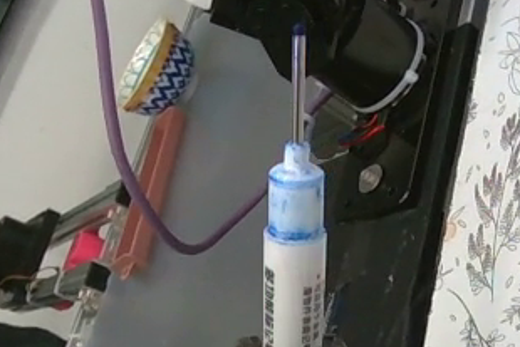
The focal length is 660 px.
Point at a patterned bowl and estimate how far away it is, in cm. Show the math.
Location: (156, 82)
Opposite edges: (139, 113), (182, 34)
Size in pixels = √((182 - 139)² + (113 - 34)²) = 90 px
Real size ≈ 10.3 cm
Distance = focal length · real size / size in pixels = 660 · 10.3 / 90 = 75.5 cm
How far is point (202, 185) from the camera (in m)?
0.651
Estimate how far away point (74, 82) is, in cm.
224.9
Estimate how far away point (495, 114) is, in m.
0.350
